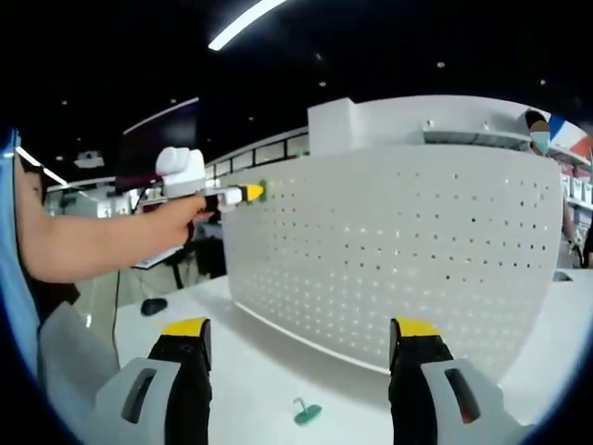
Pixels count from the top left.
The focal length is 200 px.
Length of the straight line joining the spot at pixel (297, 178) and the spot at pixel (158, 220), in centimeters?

23.3

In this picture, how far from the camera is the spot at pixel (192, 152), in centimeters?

24.4

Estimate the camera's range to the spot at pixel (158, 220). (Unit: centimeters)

22.5

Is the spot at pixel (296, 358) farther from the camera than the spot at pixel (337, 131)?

no

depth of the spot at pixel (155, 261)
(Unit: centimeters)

60.1

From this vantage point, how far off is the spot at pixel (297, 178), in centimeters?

32.9

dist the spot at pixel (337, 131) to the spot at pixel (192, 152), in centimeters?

272.4

